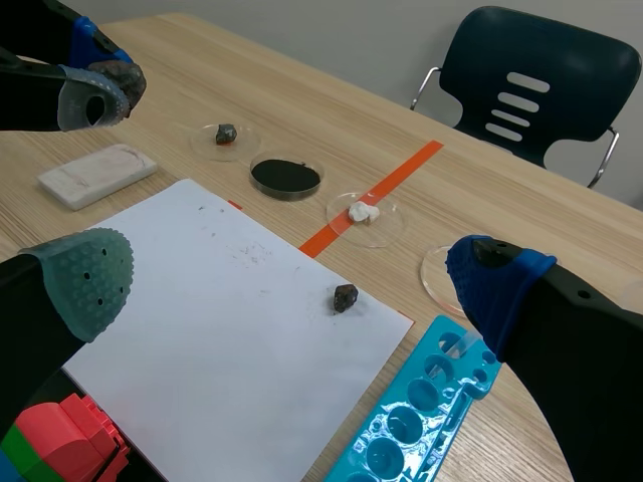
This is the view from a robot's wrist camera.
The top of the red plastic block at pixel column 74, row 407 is 3.6cm above the table.
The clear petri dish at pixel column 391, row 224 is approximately 9.0cm in width.
